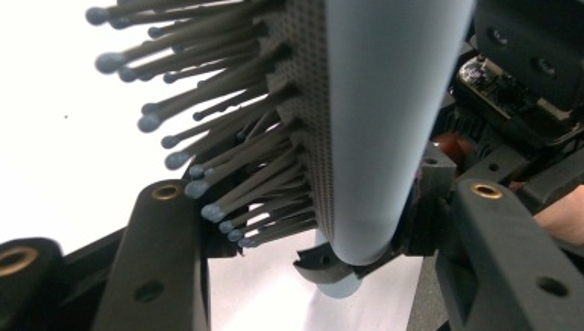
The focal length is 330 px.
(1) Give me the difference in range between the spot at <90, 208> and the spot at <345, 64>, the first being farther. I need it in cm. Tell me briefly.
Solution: Roughly 15.3 cm.
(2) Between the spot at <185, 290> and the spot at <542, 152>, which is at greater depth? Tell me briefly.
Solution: Farther: the spot at <542, 152>
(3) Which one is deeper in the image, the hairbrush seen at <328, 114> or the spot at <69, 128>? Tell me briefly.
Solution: The spot at <69, 128> is further away.
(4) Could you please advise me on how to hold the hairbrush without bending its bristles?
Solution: Grip it by the handle or its smooth sides, keeping pressure off the bristles.
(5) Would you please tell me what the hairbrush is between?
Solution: The black gripper's fingers
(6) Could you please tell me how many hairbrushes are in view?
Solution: One hairbrush
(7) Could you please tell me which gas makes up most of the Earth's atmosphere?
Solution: Nitrogen
